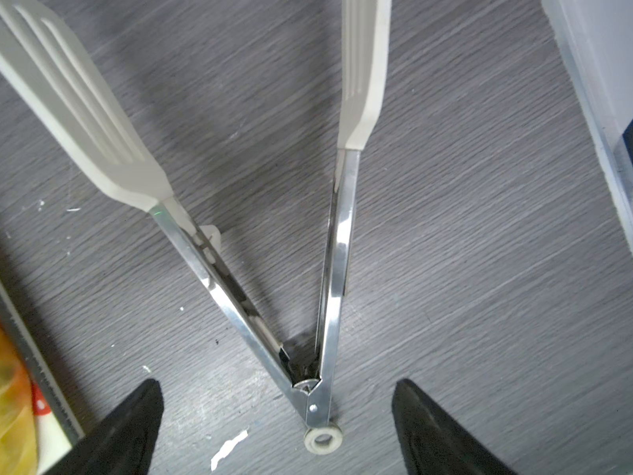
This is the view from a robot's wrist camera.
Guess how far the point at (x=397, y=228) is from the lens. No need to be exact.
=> 17 cm
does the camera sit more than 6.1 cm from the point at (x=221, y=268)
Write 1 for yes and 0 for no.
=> 1
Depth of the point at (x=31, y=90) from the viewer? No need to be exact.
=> 8 cm
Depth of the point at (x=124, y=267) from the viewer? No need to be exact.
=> 14 cm
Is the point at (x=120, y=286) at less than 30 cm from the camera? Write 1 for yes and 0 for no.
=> 1
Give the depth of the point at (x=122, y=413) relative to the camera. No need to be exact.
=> 6 cm
